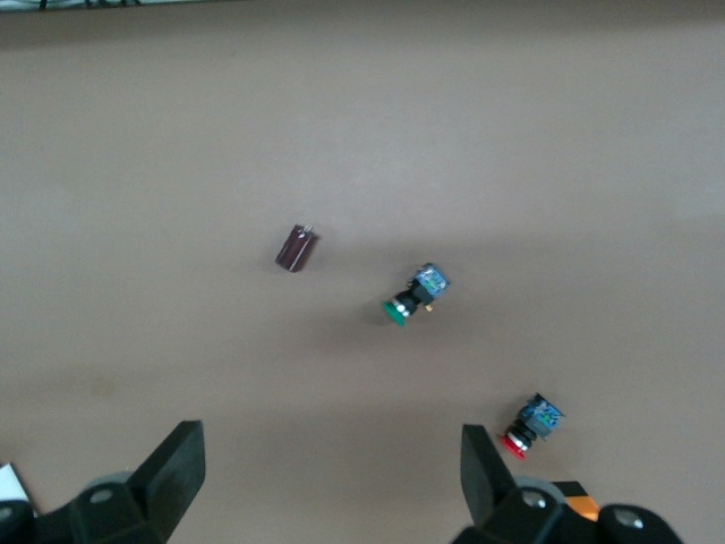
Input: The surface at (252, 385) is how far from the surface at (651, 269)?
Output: ~0.515 meters
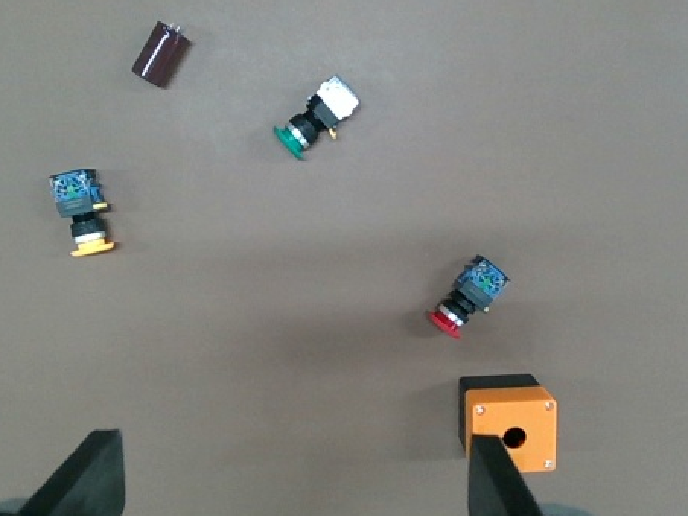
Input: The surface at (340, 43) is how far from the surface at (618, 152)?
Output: ~0.284 meters
